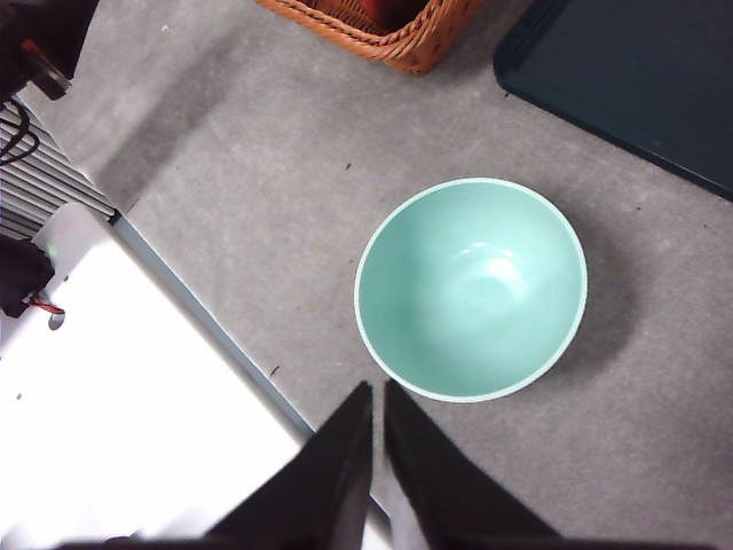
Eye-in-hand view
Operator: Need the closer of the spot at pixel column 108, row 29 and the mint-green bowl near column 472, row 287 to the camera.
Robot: the mint-green bowl near column 472, row 287
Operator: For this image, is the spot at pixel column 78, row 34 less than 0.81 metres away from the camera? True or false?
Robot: true
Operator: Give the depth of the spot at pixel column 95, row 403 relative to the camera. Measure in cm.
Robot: around 40 centimetres
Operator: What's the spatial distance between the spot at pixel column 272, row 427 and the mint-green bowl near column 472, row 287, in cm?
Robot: around 16 centimetres
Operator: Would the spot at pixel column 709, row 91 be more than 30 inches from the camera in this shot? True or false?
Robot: false
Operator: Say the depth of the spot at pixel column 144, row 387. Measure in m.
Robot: around 0.39 metres
